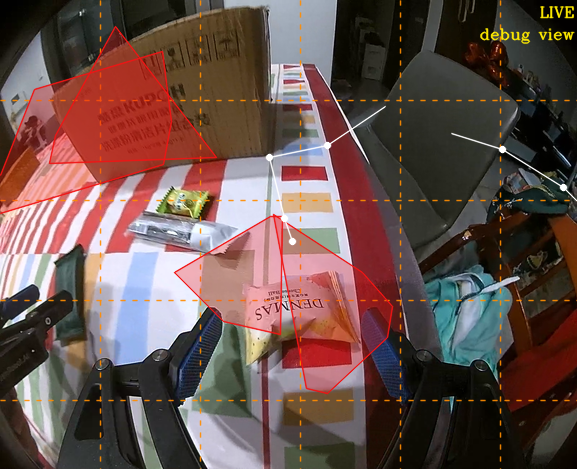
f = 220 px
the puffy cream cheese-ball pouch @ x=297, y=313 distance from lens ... 10 cm.
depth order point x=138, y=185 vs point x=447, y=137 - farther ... Point x=447, y=137.
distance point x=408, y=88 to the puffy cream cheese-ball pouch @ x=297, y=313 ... 67 cm.
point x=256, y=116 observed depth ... 16 cm.
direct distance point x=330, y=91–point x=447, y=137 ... 31 cm.
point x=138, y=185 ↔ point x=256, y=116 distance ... 15 cm.
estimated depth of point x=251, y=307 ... 11 cm.
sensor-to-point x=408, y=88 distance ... 44 cm.
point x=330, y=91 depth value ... 31 cm.
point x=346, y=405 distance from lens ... 10 cm.
